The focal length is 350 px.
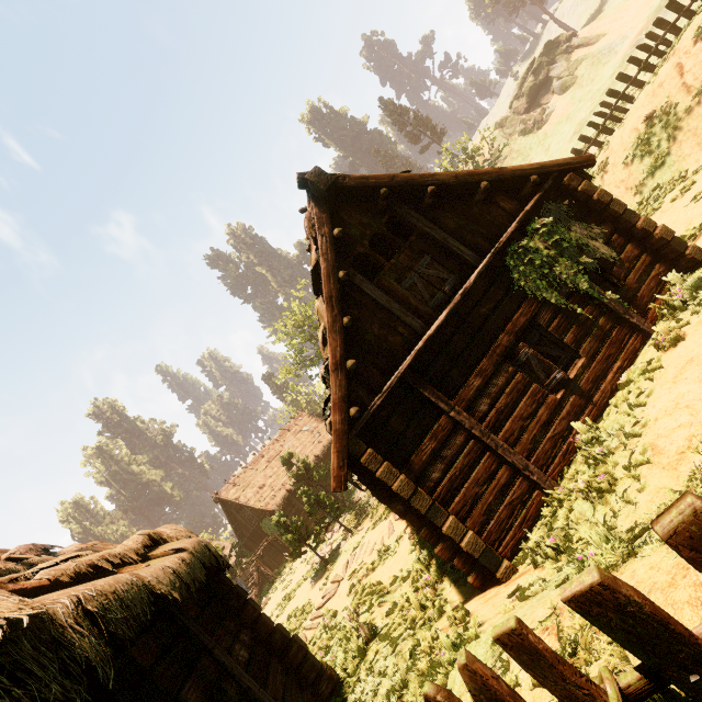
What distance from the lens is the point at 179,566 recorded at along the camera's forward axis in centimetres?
466

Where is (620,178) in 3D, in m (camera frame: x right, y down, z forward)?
(11.69, -7.50, 15.24)

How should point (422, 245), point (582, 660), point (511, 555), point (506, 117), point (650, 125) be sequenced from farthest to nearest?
point (506, 117), point (650, 125), point (422, 245), point (511, 555), point (582, 660)

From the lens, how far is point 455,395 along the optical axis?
22.9 feet

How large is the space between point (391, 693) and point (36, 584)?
4582 mm

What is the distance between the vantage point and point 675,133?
42.2 ft

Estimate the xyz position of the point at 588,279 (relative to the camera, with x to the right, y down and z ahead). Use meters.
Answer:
(5.13, -1.55, 7.58)

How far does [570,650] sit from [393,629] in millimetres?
5194

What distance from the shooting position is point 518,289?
24.8 feet

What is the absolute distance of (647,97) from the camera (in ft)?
46.3

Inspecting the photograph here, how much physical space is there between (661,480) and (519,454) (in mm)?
2179

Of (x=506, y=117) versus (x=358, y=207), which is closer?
(x=358, y=207)

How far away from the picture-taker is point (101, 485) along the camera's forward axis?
240 feet

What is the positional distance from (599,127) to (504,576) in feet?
68.5

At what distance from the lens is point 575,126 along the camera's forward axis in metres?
34.6

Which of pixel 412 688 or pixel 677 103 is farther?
pixel 677 103

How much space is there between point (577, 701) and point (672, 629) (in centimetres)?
77

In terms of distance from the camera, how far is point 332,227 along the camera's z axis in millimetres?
8156

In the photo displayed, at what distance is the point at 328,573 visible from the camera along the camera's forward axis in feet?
54.3

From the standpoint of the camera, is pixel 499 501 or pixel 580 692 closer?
pixel 580 692

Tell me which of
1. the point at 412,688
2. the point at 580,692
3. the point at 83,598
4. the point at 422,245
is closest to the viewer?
the point at 580,692

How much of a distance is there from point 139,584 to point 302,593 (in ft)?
56.6

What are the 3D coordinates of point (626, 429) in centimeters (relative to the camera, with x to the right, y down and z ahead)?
(474, 135, 603)
